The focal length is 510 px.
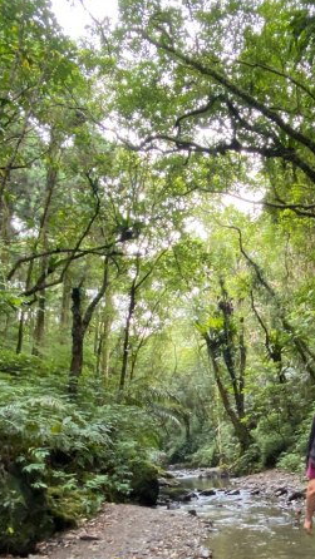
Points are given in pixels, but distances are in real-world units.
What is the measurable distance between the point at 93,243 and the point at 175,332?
70.2 feet

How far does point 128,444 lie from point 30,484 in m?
6.79

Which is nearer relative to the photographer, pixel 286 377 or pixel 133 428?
pixel 133 428

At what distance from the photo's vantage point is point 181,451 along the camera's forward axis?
3937cm

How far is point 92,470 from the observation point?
13.3m

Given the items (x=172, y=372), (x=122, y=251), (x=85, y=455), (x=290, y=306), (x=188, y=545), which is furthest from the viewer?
(x=172, y=372)

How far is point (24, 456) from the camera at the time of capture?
8208 mm

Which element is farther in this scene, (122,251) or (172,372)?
(172,372)

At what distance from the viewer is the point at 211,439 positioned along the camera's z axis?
37671mm

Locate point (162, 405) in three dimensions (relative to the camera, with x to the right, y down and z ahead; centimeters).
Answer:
(24, 547, 2153)

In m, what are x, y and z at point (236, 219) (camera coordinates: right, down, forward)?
(4.12, -2.83, 26.59)

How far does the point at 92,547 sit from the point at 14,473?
1.82 metres

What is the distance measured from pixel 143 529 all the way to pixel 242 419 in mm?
18091

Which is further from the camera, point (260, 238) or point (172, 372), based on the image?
point (172, 372)

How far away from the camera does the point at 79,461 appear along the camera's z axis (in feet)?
40.6

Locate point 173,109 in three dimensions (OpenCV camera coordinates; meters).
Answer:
(0.56, -4.42, 14.93)

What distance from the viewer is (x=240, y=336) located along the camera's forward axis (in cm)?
2806

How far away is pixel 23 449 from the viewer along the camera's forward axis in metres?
8.33

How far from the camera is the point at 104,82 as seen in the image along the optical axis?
58.7ft

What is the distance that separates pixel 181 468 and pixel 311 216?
28990 mm

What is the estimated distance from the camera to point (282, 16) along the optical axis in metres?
11.8

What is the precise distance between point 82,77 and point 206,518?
1284cm

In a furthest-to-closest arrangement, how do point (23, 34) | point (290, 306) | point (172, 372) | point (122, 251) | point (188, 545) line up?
1. point (172, 372)
2. point (290, 306)
3. point (122, 251)
4. point (23, 34)
5. point (188, 545)
